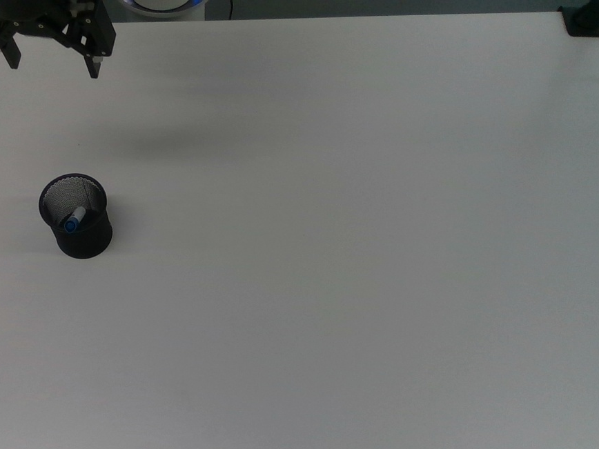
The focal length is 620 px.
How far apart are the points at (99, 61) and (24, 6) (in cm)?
12.3
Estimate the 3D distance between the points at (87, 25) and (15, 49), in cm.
12.8
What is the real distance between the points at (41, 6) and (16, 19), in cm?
2.8
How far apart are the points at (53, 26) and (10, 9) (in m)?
0.060
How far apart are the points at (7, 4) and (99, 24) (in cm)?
9.1
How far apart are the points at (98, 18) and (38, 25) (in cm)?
5.8
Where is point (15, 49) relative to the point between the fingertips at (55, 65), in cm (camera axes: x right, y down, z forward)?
-4.2, -1.5, -0.9
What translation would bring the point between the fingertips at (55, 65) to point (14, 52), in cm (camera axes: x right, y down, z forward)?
-4.4, -1.1, -1.1
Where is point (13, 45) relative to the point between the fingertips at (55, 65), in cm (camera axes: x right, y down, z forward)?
-4.3, -1.7, -1.6
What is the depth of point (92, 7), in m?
0.598
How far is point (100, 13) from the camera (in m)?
0.611
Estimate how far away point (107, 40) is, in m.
0.642
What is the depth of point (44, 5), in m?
0.569
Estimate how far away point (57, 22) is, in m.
0.608
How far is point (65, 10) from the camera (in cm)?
60.3
